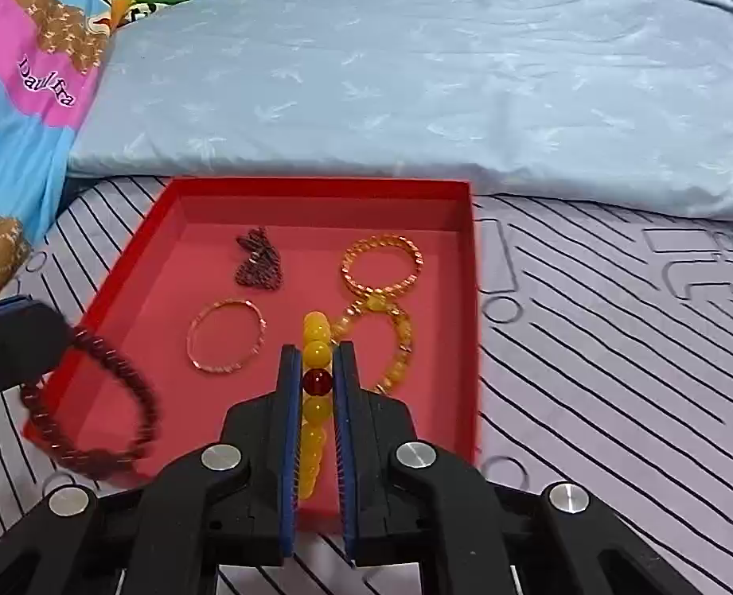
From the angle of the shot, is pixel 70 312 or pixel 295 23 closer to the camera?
pixel 70 312

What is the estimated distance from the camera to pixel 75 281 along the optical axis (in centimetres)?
36.4

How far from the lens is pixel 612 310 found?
312mm

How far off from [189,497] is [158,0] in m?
0.99

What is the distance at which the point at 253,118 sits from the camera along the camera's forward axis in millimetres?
443

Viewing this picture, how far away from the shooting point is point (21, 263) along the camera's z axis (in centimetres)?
40.4

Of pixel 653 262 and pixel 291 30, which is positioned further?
pixel 291 30

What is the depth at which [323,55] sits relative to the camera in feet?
1.75

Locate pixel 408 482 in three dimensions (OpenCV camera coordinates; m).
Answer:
(0.007, 0.031, 0.079)

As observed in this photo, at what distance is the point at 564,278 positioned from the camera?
335 mm

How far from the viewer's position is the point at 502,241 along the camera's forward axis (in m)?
0.36

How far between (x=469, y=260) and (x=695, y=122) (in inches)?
13.55

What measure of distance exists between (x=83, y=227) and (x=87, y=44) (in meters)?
0.36

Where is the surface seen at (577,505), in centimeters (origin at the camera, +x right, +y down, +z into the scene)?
(3.5, 3.4, 7.0)

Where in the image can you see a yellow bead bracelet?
(314,414)

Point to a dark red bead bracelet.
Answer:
[126,406]

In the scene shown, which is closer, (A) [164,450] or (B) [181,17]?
(A) [164,450]

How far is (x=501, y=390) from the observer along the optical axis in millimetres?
284

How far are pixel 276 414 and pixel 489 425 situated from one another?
20.5cm
